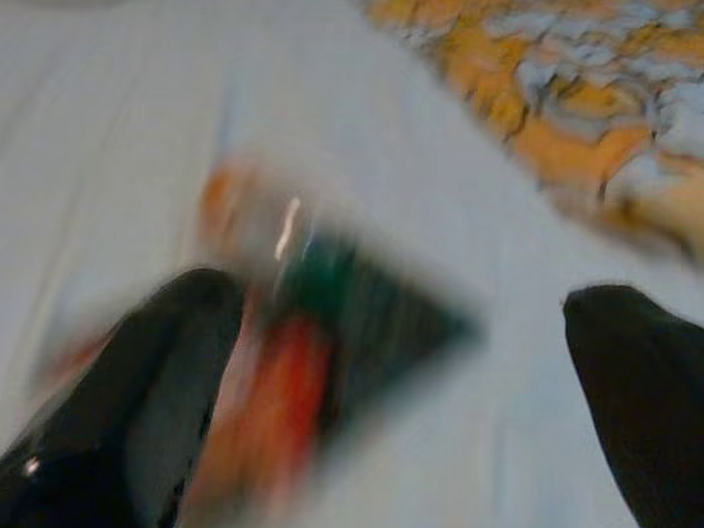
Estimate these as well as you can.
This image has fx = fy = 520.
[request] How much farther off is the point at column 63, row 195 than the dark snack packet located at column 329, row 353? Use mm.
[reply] 126 mm
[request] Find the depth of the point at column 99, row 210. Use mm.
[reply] 402 mm
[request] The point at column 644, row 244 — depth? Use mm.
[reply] 362 mm
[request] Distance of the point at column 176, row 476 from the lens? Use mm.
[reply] 74 mm
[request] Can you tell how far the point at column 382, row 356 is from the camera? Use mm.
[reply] 293 mm
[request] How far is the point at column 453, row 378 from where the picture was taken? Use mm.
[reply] 289 mm
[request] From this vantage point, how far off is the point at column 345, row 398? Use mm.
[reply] 272 mm
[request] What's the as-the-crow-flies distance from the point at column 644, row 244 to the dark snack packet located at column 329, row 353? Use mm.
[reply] 243 mm
